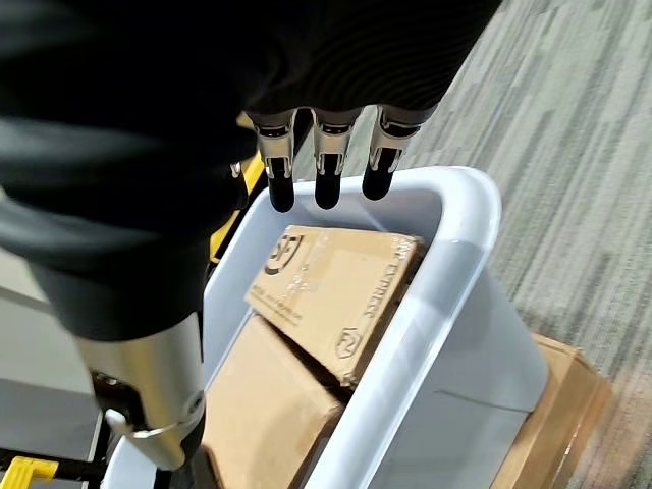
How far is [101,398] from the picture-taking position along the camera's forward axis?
6.8 centimetres

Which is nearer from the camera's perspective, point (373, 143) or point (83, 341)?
point (83, 341)

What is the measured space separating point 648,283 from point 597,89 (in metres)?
0.417

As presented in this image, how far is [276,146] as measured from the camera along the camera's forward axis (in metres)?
0.138

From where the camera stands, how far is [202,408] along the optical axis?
0.267 feet

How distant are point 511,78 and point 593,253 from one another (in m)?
0.531

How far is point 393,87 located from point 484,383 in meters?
0.260

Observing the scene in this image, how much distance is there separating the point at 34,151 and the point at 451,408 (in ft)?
0.911

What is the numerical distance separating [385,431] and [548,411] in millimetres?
272

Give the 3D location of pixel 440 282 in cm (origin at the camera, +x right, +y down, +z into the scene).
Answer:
(6.4, 1.1, 15.8)

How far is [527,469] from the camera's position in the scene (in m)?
0.324

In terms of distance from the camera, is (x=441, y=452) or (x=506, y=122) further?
(x=506, y=122)

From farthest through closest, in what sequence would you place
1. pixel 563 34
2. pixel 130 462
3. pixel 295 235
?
pixel 563 34 > pixel 130 462 > pixel 295 235

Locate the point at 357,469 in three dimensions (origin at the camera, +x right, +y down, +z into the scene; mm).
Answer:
(23, 103, 158)

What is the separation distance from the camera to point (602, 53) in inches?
25.00

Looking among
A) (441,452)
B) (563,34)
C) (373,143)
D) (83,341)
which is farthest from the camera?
(563,34)

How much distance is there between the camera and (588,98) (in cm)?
62.2

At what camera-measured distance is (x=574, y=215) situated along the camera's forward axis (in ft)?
1.812

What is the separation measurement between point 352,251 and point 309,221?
0.459ft

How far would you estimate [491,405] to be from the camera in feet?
0.917

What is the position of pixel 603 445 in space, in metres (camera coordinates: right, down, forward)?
(0.374, 0.236, 0.401)

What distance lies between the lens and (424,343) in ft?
0.512

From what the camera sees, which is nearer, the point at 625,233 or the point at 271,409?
the point at 271,409
